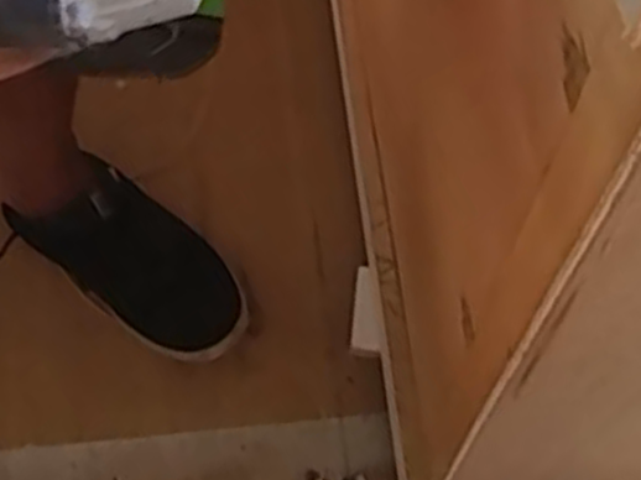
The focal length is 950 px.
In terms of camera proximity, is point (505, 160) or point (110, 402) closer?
point (505, 160)

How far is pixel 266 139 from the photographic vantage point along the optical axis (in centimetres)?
95.5

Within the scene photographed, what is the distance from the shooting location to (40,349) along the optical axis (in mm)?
847

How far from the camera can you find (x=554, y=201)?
367 mm

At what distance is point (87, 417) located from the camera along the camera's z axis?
0.813 m

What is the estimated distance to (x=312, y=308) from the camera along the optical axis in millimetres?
867

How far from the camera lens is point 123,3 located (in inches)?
7.42

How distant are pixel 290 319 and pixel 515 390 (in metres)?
0.385

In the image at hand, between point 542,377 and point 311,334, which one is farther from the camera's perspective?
point 311,334

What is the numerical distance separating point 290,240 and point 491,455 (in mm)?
346

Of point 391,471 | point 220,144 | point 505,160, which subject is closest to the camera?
point 505,160

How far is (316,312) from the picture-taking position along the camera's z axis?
2.839ft

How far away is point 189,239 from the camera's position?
854 millimetres

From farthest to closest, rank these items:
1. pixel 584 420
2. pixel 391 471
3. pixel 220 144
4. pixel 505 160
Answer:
pixel 220 144
pixel 391 471
pixel 584 420
pixel 505 160

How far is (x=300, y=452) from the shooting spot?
0.810 meters

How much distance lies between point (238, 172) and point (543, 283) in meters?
0.574

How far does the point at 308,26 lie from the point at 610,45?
2.413 ft

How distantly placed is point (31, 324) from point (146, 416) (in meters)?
0.137

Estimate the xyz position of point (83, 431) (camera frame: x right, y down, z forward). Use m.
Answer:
(-0.196, 0.159, 0.809)

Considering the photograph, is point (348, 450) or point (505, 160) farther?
point (348, 450)

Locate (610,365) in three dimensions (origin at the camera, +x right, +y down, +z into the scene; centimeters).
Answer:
(14.6, 6.3, 47.3)

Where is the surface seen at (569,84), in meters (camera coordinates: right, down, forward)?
(0.091, -0.057, 0.342)

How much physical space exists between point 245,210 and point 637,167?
63.8 centimetres
